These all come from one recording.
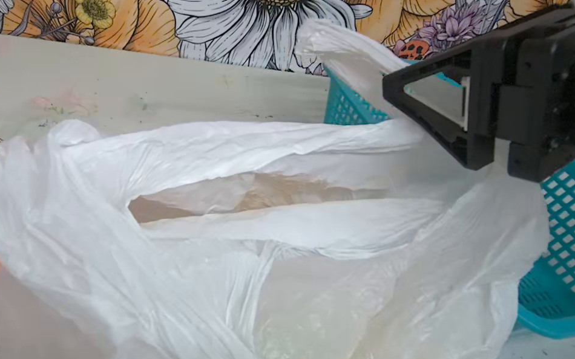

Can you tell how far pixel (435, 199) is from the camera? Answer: 27.5 cm
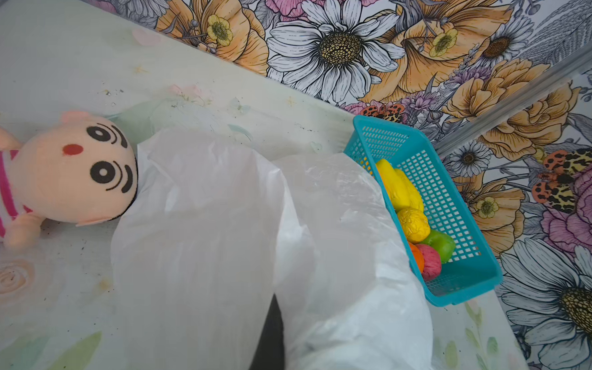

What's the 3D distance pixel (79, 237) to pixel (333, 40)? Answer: 58.4 cm
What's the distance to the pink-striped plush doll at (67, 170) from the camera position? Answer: 21.3 cm
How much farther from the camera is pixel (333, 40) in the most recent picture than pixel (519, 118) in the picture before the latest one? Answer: 31.2 cm
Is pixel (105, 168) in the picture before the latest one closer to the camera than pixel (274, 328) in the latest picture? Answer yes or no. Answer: No
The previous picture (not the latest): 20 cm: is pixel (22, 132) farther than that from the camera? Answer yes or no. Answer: Yes
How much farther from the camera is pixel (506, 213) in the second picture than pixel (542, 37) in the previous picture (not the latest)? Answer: 47.2 cm
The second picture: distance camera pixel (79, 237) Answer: 25.8 cm
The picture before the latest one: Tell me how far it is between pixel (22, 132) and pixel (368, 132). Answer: 36.8 cm
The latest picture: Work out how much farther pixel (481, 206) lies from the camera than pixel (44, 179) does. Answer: 53.8 cm
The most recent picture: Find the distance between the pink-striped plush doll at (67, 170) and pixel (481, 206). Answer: 97.4 cm
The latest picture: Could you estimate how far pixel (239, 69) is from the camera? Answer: 55.1 cm
